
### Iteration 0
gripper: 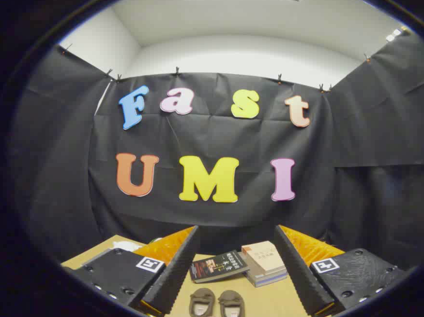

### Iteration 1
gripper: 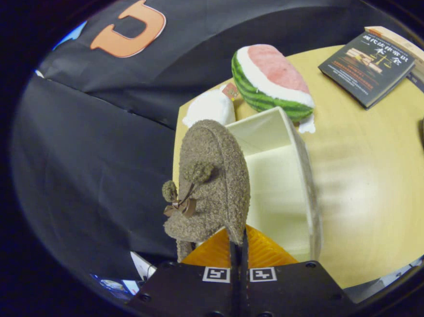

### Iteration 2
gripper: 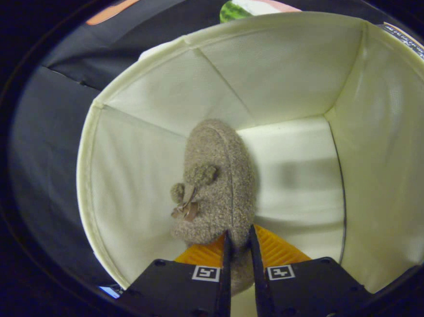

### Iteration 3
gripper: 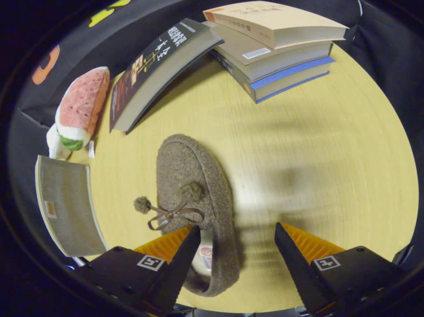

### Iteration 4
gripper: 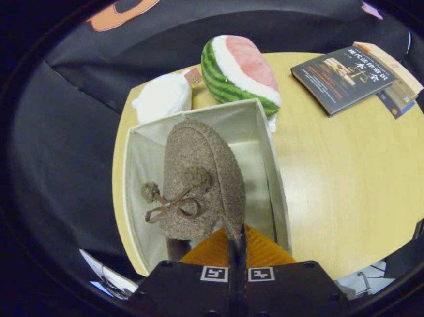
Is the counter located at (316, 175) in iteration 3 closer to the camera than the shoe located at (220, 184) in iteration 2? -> no
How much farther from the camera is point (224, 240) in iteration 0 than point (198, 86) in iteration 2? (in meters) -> 0.742 m
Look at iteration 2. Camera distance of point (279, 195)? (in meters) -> about 0.167 m
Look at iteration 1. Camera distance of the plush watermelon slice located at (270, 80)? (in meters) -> about 0.245 m
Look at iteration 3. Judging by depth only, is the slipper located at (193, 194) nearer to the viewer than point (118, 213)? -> yes
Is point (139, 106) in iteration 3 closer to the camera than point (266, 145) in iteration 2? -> no
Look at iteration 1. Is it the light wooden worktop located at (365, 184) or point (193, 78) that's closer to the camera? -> the light wooden worktop located at (365, 184)
